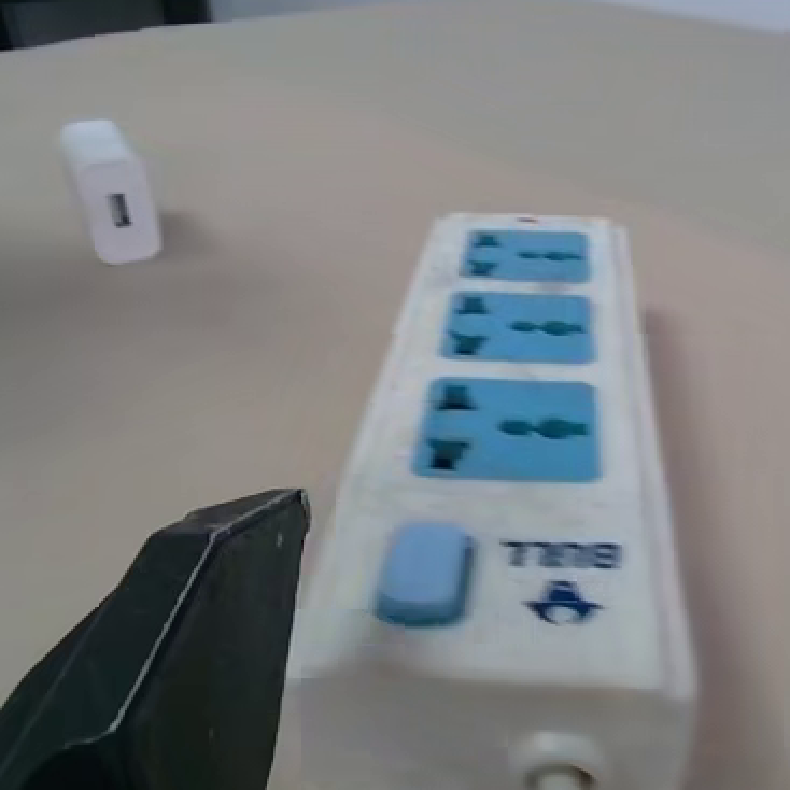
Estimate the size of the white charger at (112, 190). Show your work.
Real size ≈ 5.3 cm
Endpoints: (90, 121), (136, 260)
Apparent size = √((136 − 90)² + (260 − 121)²) = 146 px
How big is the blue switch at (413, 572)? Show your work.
Real size ≈ 1.3 cm
Endpoints: (383, 567), (468, 581)
Apparent size = √((468 − 383)² + (581 − 567)²) = 86 px
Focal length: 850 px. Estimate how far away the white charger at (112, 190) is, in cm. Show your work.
Depth = focal length × real size ÷ apparent size = 850 × 5.3 ÷ 146 = 30.9 cm
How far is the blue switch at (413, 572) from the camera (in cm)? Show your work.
Depth = focal length × real size ÷ apparent size = 850 × 1.3 ÷ 86 = 12.8 cm
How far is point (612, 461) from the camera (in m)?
0.16
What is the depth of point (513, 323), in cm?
20.5
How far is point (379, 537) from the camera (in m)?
0.13
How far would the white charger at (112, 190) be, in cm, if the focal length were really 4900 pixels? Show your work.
Depth = focal length × real size ÷ apparent size = 4900 × 5.3 ÷ 146 = 177.9 cm
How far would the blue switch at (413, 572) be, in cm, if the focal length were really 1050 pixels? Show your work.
Depth = focal length × real size ÷ apparent size = 1050 × 1.3 ÷ 86 = 15.9 cm
